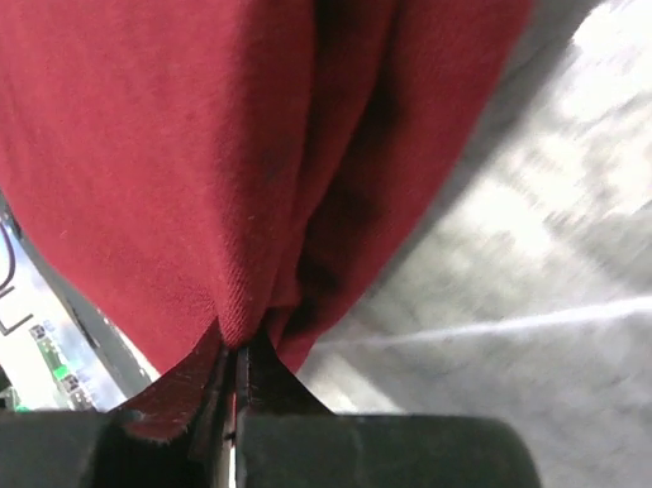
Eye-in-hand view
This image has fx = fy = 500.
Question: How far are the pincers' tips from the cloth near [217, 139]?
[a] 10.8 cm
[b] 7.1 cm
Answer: b

